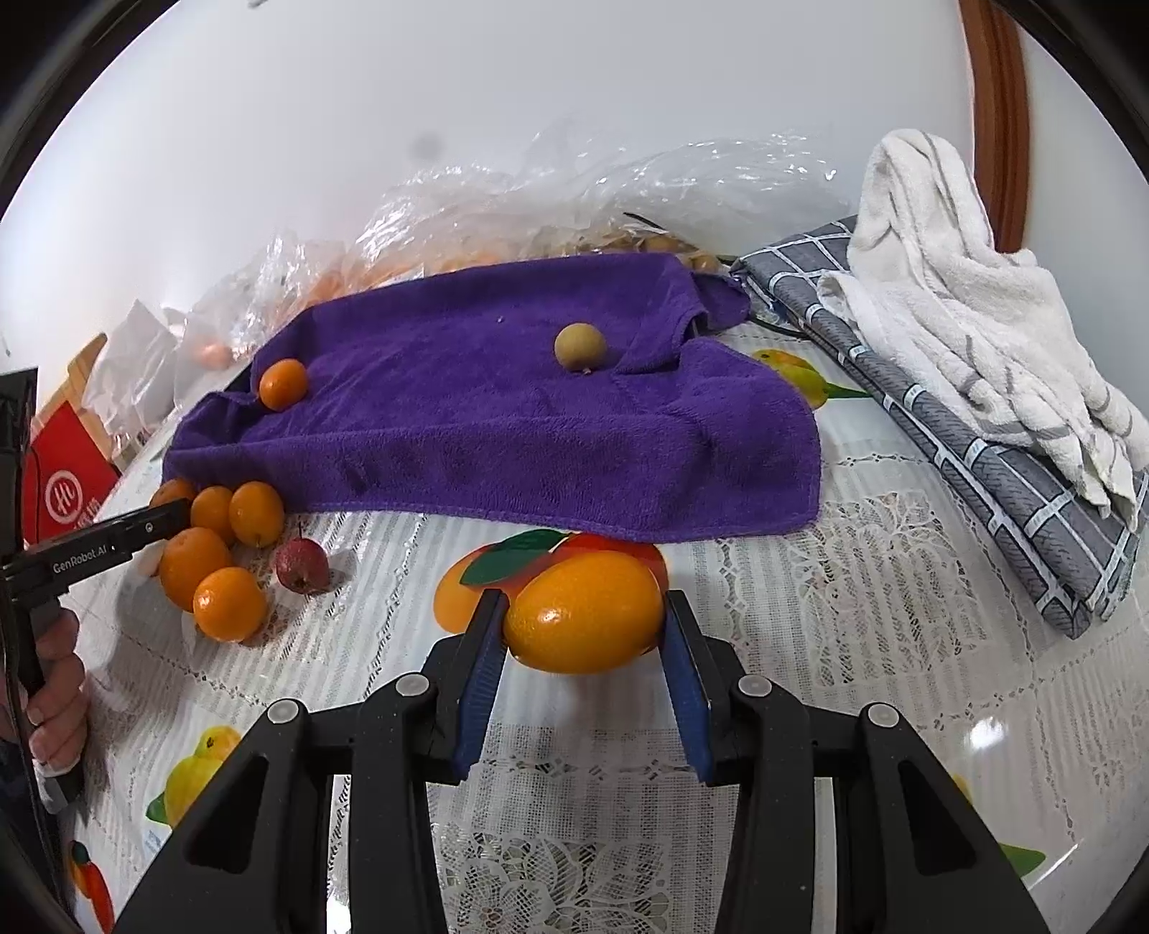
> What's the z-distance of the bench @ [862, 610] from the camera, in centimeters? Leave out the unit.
12.6
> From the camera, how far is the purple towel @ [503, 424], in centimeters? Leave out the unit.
15.8
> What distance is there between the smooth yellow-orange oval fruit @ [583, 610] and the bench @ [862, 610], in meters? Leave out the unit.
0.101
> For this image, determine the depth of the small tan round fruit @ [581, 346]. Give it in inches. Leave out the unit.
8.8
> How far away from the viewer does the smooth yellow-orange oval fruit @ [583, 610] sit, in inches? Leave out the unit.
3.9
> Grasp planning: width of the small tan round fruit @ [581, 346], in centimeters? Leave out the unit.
2.8
